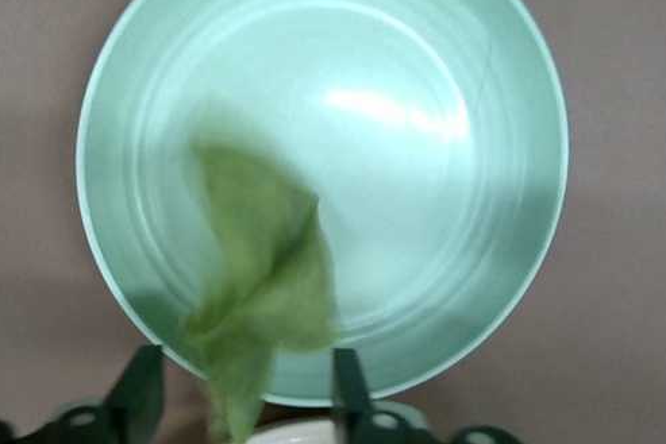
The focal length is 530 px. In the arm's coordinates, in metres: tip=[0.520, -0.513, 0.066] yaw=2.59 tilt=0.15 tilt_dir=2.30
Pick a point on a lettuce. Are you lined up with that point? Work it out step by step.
Lettuce: pixel (257, 284)
Spot straight below the gripper: (240, 347)
Gap right in the picture ≈ 0.009 m
Gap up in the picture ≈ 0.021 m
Picture right, in the arm's axes = (cos(yaw), sin(yaw)) = (cos(2.59), sin(2.59)) = (-0.852, 0.524)
Picture up, in the arm's axes = (-sin(yaw), cos(yaw)) = (-0.524, -0.852)
Move = gap right × picture right + gap up × picture up = 0.009 × (-0.852, 0.524) + 0.021 × (-0.524, -0.852) = (-0.019, -0.013) m
Goal = tip + move = (0.520, -0.513) + (-0.019, -0.013) = (0.501, -0.526) m
Length of the move = √((-0.019)² + (-0.013)²) = 0.023 m
Lined up (within 0.02 m)? 0.023 ≥ 0.02, so no
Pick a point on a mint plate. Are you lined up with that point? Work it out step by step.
Mint plate: pixel (518, 65)
Spot straight below the gripper: (240, 347)
Gap right in the picture ≈ 0.116 m
Gap up in the picture ≈ 0.105 m
Picture right, in the arm's axes = (cos(yaw), sin(yaw)) = (cos(2.59), sin(2.59)) = (-0.852, 0.524)
Picture up, in the arm's axes = (-sin(yaw), cos(yaw)) = (-0.524, -0.852)
Move = gap right × picture right + gap up × picture up = 0.116 × (-0.852, 0.524) + 0.105 × (-0.524, -0.852) = (-0.154, -0.029) m
Goal = tip + move = (0.520, -0.513) + (-0.154, -0.029) = (0.366, -0.542) m
Length of the move = √((-0.154)² + (-0.029)²) = 0.157 m
Lined up (within 0.02 m)? 0.157 ≥ 0.02, so no
